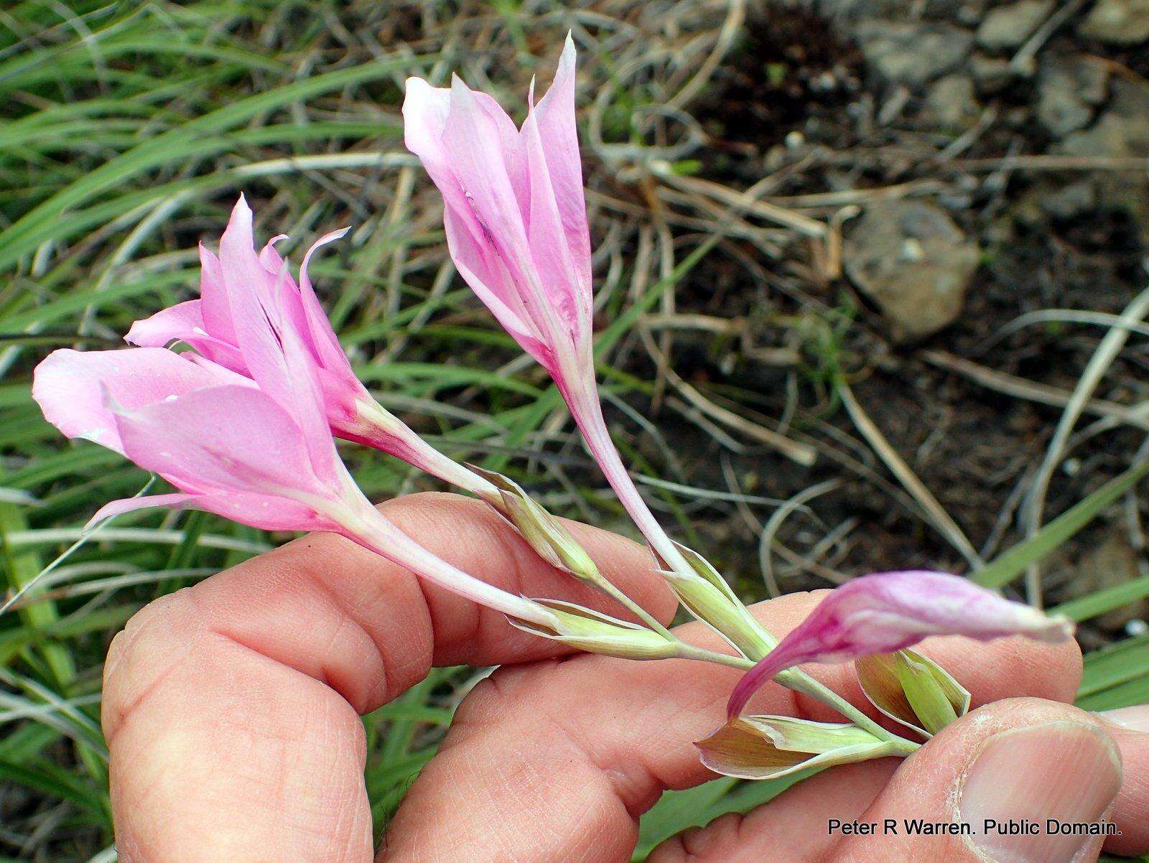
* **the grey rock @ <911, 264> depth estimate (metres):** 0.374
* **the grey rock @ <911, 264>_width (metres):** 0.038
